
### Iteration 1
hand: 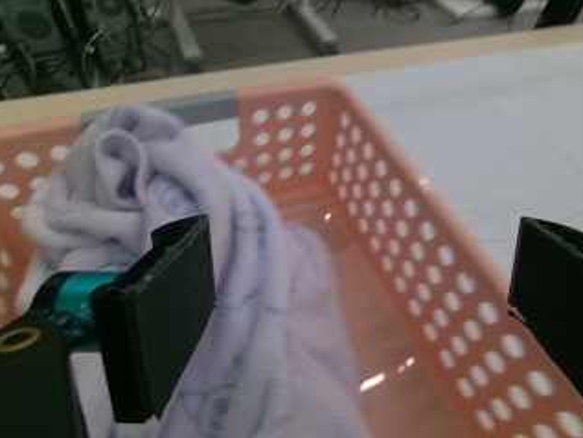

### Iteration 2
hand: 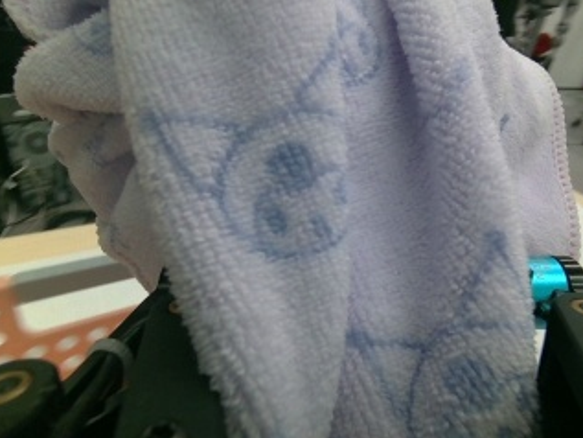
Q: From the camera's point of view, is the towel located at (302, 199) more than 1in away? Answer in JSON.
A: {"estimate": true}
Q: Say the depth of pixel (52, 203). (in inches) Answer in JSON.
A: {"estimate_in": 60.0}
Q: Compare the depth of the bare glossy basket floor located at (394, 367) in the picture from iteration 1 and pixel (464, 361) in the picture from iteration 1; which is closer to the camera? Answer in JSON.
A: {"estimate": "pixel (464, 361) in the picture from iteration 1"}
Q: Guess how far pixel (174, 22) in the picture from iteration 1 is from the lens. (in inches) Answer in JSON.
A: {"estimate_in": 67.2}
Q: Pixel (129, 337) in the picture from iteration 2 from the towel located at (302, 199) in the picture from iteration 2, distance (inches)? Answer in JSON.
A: {"estimate_in": 1.6}
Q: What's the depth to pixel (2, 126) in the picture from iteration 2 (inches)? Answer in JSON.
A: {"estimate_in": 53.2}
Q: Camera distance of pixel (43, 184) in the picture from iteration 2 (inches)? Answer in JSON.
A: {"estimate_in": 58.3}
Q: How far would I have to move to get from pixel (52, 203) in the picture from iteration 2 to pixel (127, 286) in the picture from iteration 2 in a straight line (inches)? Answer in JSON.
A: {"estimate_in": 58.6}
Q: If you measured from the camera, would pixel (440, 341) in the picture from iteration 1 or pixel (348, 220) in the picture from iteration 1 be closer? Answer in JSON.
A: {"estimate": "pixel (440, 341) in the picture from iteration 1"}
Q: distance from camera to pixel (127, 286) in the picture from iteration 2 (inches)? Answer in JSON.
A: {"estimate_in": 9.9}
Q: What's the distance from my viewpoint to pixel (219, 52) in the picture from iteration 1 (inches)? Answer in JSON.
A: {"estimate_in": 67.0}
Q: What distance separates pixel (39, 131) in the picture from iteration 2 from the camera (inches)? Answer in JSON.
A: {"estimate_in": 55.6}
